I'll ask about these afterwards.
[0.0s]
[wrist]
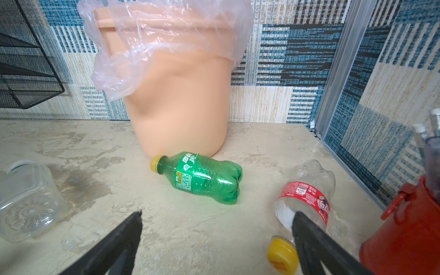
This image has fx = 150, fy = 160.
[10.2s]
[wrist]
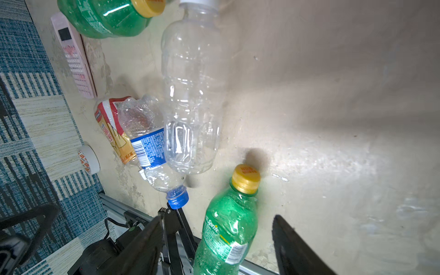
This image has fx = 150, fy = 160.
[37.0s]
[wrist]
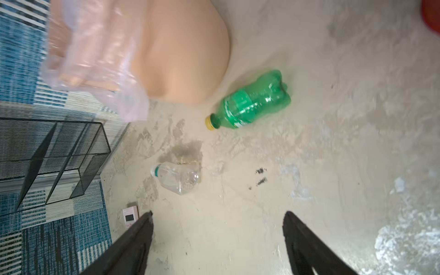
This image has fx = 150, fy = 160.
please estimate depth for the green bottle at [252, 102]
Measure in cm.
24.7 centimeters
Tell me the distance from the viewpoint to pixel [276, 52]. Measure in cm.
28.1 centimeters
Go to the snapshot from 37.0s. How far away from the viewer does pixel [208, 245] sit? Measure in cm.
35.6 centimeters
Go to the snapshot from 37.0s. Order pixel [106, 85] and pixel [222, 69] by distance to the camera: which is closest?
pixel [106, 85]
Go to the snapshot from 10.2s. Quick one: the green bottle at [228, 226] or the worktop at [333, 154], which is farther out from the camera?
the green bottle
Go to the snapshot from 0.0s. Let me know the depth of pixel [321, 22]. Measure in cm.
37.7 centimeters
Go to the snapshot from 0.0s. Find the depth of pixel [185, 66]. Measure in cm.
21.1 centimeters
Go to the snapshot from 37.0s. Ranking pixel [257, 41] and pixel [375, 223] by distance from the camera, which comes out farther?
pixel [257, 41]
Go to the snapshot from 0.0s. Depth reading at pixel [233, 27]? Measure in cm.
22.8 centimeters
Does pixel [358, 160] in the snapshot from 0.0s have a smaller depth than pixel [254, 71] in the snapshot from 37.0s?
no
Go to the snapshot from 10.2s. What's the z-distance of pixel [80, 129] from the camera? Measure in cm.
49.6 centimeters
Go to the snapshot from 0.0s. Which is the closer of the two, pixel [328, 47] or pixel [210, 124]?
pixel [210, 124]
